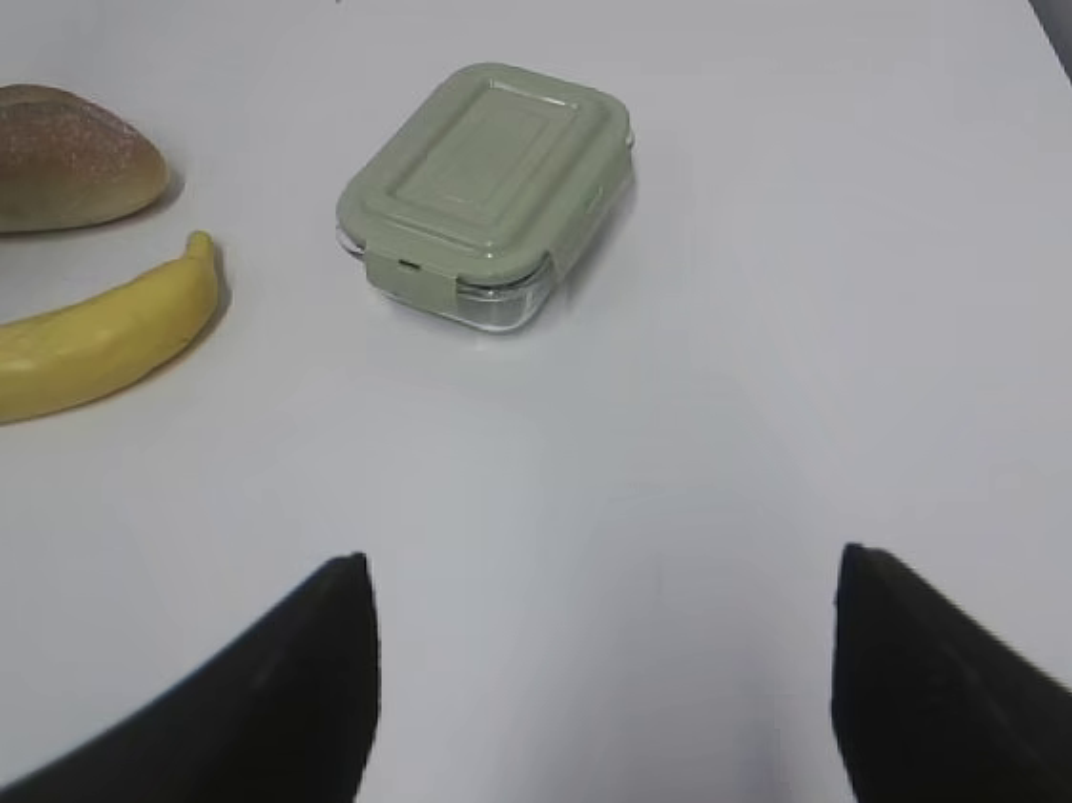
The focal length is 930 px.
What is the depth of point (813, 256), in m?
0.471
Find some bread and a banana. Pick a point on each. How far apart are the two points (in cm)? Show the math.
Bread: pixel (69, 159), depth ≈ 44.6 cm
Banana: pixel (94, 334), depth ≈ 39.8 cm
Difference in the image plane ≈ 9.5 cm
Depth difference = 44.6 - 39.8 = 4.8 cm
Total distance = √(difference in the image plane² + depth difference²) = √(9.5² + 4.8²) = 10.6 cm
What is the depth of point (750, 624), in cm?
35.5
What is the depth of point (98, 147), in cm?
45.4
